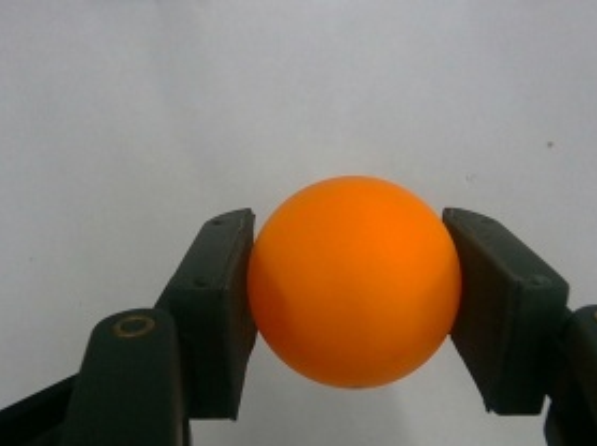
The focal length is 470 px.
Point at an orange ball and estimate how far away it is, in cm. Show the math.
Pixel: (355, 271)
Edge pixels: (279, 207), (428, 356)
Size in pixels = sqrt((428 - 279)**2 + (356 - 207)**2) = 211 px
Real size ~ 4.2 cm
Distance = focal length * real size / size in pixels = 470 * 4.2 / 211 = 9.4 cm
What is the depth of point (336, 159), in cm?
19.0
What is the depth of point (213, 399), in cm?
8.3
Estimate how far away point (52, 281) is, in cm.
18.9
